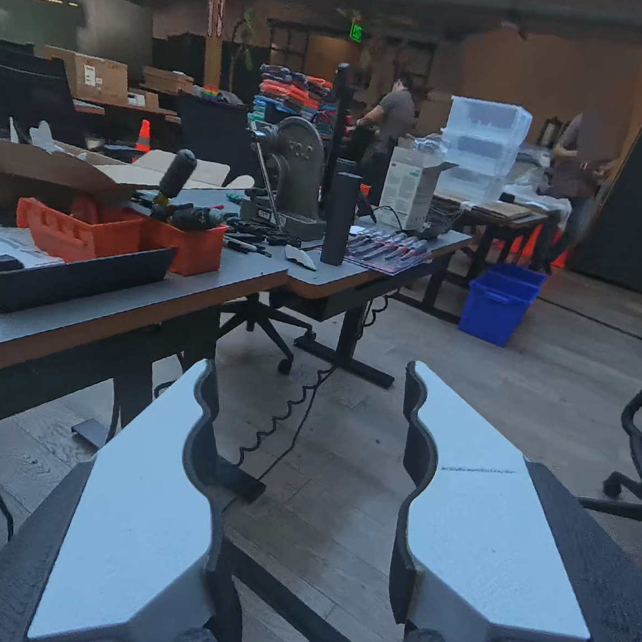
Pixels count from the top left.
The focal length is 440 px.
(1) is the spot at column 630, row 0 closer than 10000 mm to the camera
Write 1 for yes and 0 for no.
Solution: 1
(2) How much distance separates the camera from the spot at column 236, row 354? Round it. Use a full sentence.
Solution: The z-distance from the camera to the spot at column 236, row 354 is 213 cm.
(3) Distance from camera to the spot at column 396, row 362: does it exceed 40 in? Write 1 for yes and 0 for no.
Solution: 1
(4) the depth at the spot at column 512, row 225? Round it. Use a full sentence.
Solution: In this image, the depth of the spot at column 512, row 225 is roughly 284 cm.
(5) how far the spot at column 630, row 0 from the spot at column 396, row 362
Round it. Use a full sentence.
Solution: A string stretched from the spot at column 630, row 0 to the spot at column 396, row 362 would measure 498 cm.
